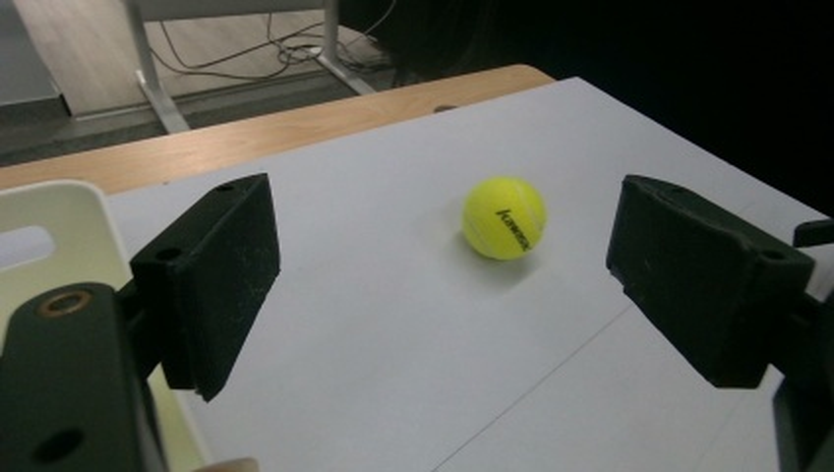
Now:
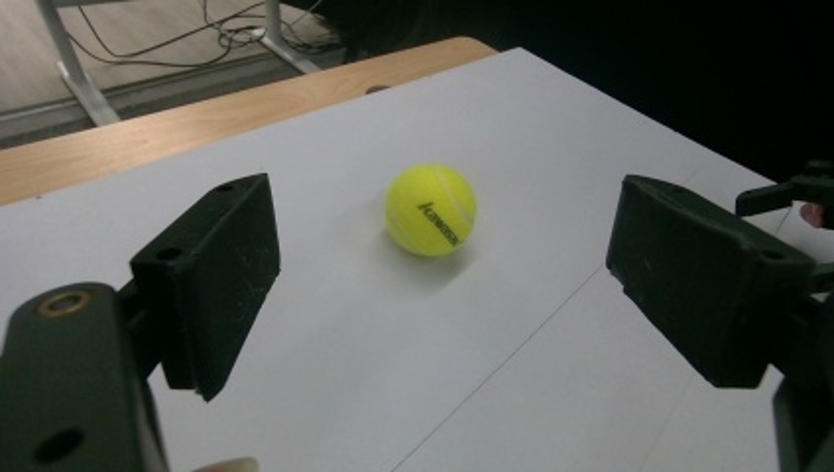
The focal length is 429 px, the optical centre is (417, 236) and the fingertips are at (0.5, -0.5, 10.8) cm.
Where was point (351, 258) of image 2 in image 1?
[428, 257]
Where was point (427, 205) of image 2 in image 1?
[505, 211]
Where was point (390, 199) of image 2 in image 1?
[469, 205]
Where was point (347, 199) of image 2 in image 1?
[422, 205]
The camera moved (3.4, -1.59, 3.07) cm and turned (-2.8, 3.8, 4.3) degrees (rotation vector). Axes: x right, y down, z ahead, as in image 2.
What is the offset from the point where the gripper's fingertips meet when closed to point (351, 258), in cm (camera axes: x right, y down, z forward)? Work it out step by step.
Same point in image 1: (428, 257)
Lens distortion: small
With the camera's turn undone = (428, 257) rotated by (2.8, -3.8, -4.3) degrees = (400, 236)
Disparity in x = 400 - 351 = 49 px
Pixels from centre = 400 - 417 = -17 px
Depth = (focal length * move right - pixels from centre * move ahead) / disparity = (429 * 3.4 - (-17) * 3.07) / 49 = (1458.6 - (-52.19)) / 49 = 1510.79 / 49 = 30.8 cm
Right of the camera = (x - centre x) * depth / focal length = (351 - 417) * 30.8 / 429 = -4.7 cm
Down from the camera = (y - centre y) * depth / focal length = (258 - 236) * 30.8 / 429 = 1.6 cm
Offset = (right, down, depth) - fingertips = (-4.7, 1.6, 30.8) - (0.5, -0.5, 10.8) = (-5.2, 2.1, 20.0) cm
Between the fingers? no
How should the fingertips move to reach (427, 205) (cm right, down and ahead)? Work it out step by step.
Same point in image 1: (505, 211)
Lens distortion: small
With the camera's turn undone = (505, 211) rotated by (2.8, -3.8, -4.3) degrees = (473, 185)
Disparity in x = 473 - 427 = 46 px
Pixels from centre = 473 - 417 = 56 px
Depth = (focal length * move right - pixels from centre * move ahead) / disparity = (429 * 3.4 - 56 * 3.07) / 46 = (1458.6 - 171.92) / 46 = 1286.68 / 46 = 28.0 cm
Right of the camera = (x - centre x) * depth / focal length = (427 - 417) * 28.0 / 429 = 0.7 cm
Down from the camera = (y - centre y) * depth / focal length = (205 - 236) * 28.0 / 429 = -2.0 cm
Offset = (right, down, depth) - fingertips = (0.7, -2.0, 28.0) - (0.5, -0.5, 10.8) = (0.2, -1.5, 17.2) cm
Between the fingers? no
